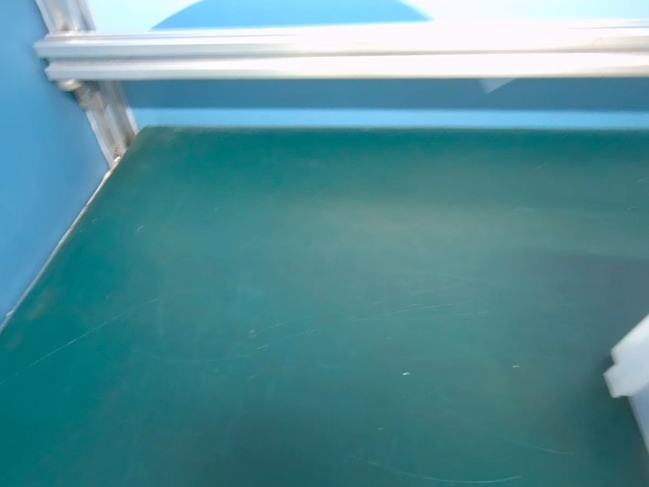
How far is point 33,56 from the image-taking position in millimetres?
322

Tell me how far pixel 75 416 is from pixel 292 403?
0.125m

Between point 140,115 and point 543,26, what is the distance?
1.291 ft

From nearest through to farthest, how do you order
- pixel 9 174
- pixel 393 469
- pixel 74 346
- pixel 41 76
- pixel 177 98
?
pixel 393 469 → pixel 74 346 → pixel 9 174 → pixel 41 76 → pixel 177 98

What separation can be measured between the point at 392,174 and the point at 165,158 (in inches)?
8.81

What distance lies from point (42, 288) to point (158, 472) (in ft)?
0.554

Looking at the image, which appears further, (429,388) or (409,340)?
(409,340)

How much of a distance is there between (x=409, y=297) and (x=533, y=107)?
0.258m

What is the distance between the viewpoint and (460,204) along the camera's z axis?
317mm

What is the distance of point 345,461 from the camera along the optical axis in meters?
0.179

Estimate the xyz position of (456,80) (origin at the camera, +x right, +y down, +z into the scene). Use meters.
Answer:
(0.124, -0.142, 0.381)

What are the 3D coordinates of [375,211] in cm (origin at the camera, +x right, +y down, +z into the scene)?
(4.1, -2.2, 31.1)

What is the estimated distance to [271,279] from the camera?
0.850 ft

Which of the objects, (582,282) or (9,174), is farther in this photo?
(9,174)

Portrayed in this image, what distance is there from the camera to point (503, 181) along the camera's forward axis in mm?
339

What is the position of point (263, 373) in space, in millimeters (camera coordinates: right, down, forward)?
(-37, 74, 210)

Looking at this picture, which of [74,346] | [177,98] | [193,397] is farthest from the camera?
[177,98]

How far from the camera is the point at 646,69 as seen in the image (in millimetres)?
322

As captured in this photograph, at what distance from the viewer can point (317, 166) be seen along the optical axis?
355mm

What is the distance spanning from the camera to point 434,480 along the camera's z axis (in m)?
0.175

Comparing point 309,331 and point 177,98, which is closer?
point 309,331

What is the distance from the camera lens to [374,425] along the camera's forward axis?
192mm

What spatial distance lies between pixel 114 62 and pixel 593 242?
425 millimetres
